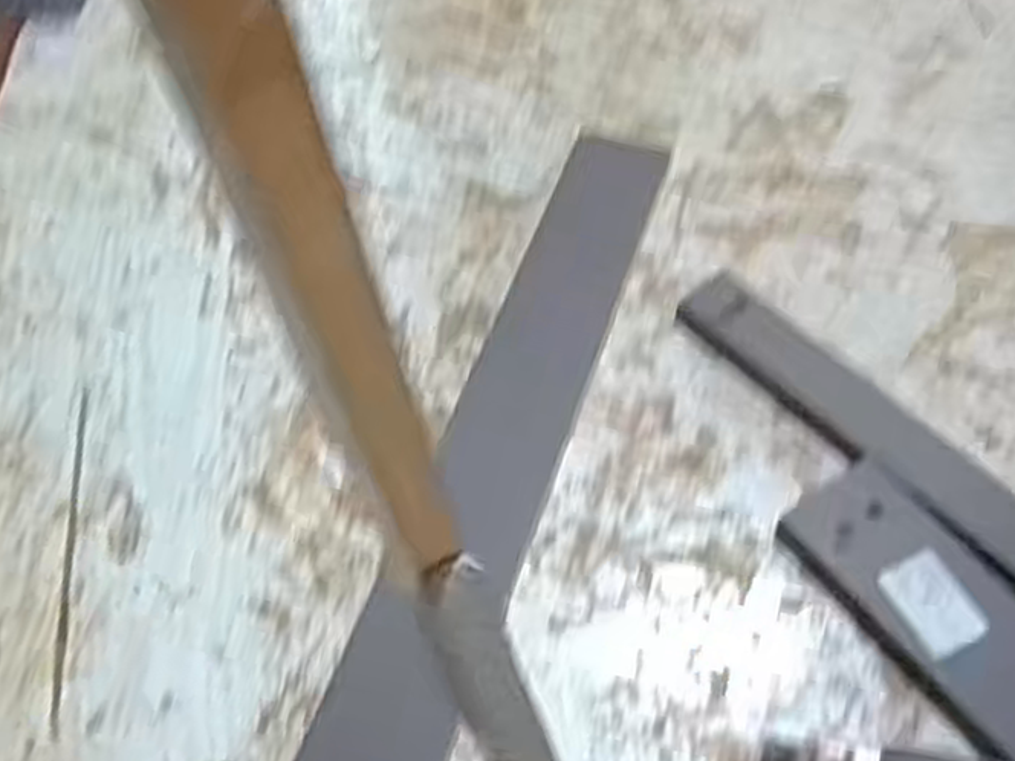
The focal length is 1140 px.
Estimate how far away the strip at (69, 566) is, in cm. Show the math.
Edge pixels: (84, 390), (52, 739)
True span ≈ 22.3 cm
Apparent span = sqrt((84 - 52)^2 + (739 - 390)^2) = 350 px
Depth = focal length * true span / apparent span = 1140 * 22.3 / 350 = 72.6 cm
